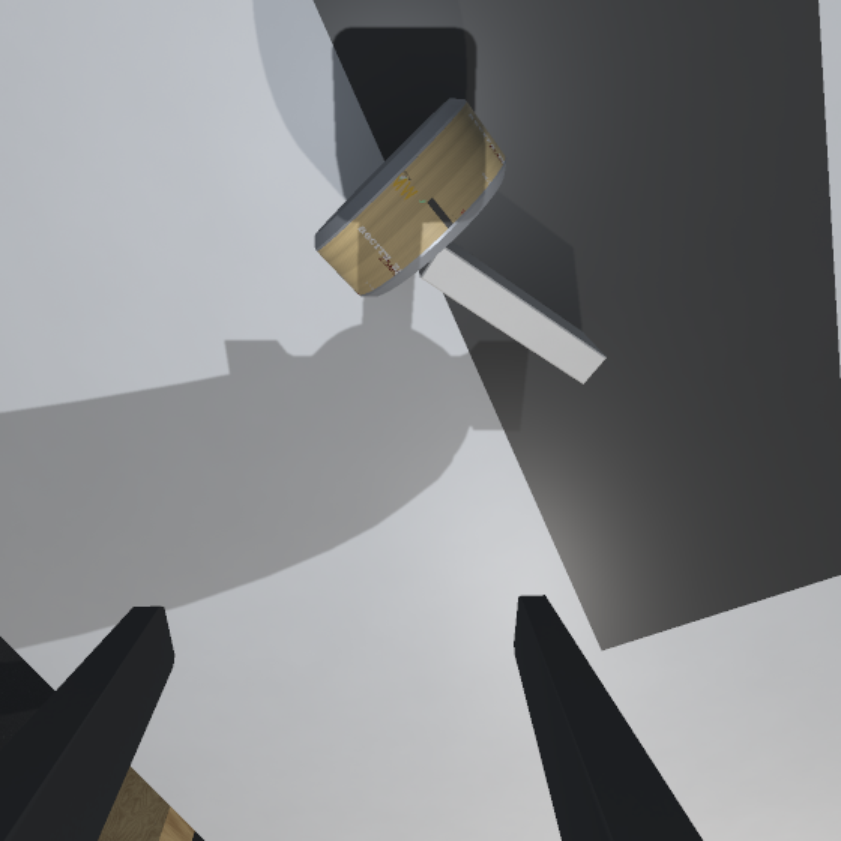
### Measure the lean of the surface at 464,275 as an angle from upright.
90 deg

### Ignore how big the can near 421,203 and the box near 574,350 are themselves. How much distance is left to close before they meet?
0.6 cm

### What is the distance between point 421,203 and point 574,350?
11.8 cm

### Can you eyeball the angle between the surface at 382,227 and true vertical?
76 deg

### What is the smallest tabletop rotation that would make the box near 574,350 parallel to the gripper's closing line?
32 deg

